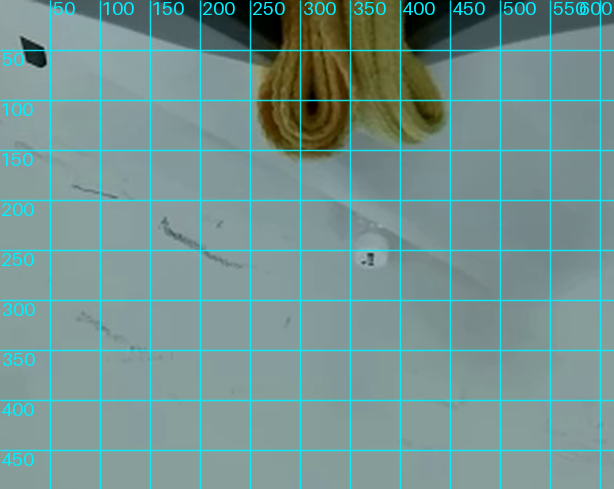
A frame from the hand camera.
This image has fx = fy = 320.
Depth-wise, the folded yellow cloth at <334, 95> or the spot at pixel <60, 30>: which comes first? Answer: the folded yellow cloth at <334, 95>
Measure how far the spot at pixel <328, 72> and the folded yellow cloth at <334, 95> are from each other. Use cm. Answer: approx. 0.7 cm
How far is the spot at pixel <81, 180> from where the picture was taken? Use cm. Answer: approx. 25.0 cm
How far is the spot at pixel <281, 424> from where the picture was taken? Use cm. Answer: approx. 22.9 cm
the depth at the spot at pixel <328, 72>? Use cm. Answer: approx. 8.1 cm
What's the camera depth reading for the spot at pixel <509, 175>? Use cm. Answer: approx. 14.3 cm
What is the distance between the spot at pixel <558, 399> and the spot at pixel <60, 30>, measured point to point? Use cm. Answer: approx. 66.3 cm
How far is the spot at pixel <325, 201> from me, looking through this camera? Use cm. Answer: approx. 36.0 cm
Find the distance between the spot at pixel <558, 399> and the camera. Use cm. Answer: approx. 37.2 cm
